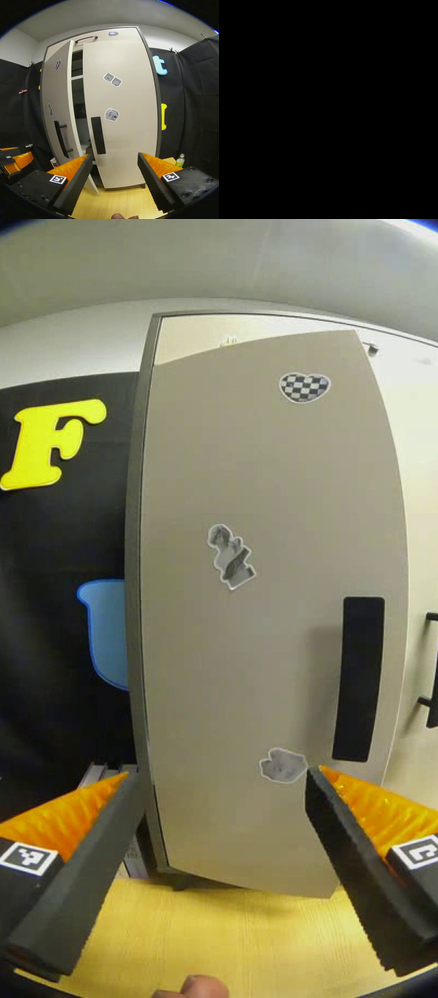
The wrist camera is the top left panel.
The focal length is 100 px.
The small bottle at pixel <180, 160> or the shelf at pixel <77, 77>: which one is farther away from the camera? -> The small bottle
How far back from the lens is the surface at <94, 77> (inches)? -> ~13.0 inches
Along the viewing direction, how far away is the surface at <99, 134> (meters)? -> ~0.340 meters
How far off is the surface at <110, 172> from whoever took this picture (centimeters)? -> ~36.1 centimeters
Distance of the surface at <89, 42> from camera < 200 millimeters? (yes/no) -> No
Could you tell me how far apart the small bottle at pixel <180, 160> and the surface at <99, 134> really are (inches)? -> ~25.6 inches
